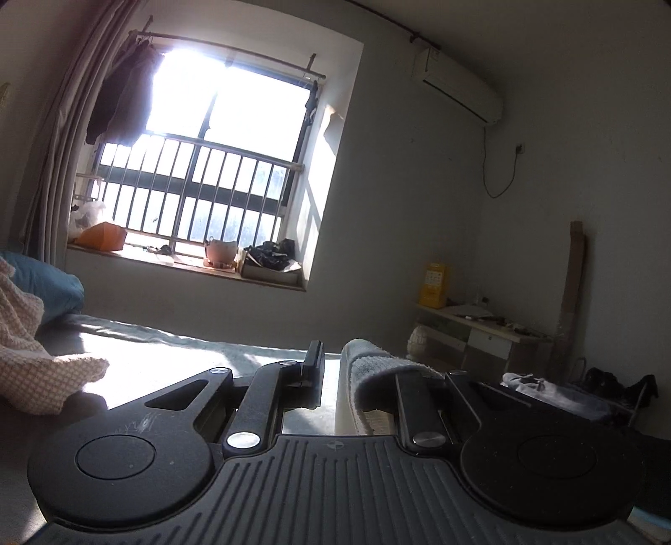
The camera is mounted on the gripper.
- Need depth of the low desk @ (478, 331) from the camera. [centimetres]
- 148.2 cm or so.
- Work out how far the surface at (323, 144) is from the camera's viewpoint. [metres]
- Close to 1.949 m.
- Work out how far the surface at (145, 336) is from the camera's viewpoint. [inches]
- Around 31.6 in.
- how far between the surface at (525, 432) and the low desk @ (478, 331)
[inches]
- Approximately 62.9 in.
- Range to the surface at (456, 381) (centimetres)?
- 8.7 cm.
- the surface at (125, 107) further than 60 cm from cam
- yes
